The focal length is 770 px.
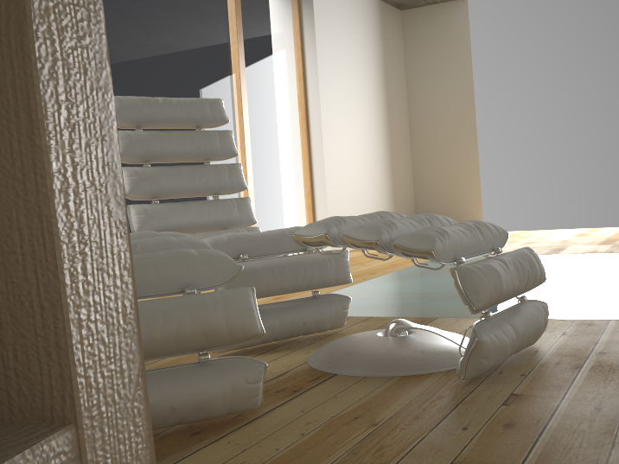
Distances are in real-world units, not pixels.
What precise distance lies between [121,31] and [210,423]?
329cm

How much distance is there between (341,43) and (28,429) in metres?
6.83

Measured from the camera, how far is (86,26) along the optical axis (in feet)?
0.84

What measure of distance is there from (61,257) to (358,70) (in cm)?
708

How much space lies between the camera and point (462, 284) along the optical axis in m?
1.93

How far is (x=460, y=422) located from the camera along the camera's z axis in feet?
5.43

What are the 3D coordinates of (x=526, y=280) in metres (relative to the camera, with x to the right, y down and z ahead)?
(0.61, 0.14, 2.17)

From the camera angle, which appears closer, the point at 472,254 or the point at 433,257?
the point at 433,257

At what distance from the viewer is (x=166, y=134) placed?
314cm

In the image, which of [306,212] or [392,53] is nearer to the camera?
[306,212]

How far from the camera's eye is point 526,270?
2180 mm

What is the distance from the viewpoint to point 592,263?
4.42 metres

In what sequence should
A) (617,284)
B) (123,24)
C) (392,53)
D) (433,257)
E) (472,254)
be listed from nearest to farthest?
(433,257) → (472,254) → (617,284) → (123,24) → (392,53)

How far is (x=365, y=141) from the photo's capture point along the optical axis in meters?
7.20

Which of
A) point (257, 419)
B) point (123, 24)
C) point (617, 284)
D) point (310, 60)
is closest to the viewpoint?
point (257, 419)

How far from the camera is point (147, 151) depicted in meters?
3.07

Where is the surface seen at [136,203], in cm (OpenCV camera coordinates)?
(-103, -17, 457)

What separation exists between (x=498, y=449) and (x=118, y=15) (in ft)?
12.3

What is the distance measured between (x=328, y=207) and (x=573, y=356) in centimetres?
437

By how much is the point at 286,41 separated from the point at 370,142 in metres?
1.49

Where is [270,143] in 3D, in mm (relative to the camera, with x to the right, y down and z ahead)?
(-306, -695, 5956)

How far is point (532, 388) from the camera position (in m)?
1.88

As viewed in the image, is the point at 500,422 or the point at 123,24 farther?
the point at 123,24
